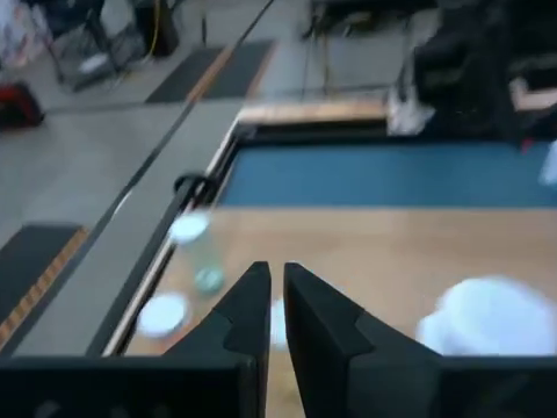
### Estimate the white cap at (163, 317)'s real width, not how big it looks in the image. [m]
Width-wise, the white cap at (163, 317) comes in at 0.026 meters.

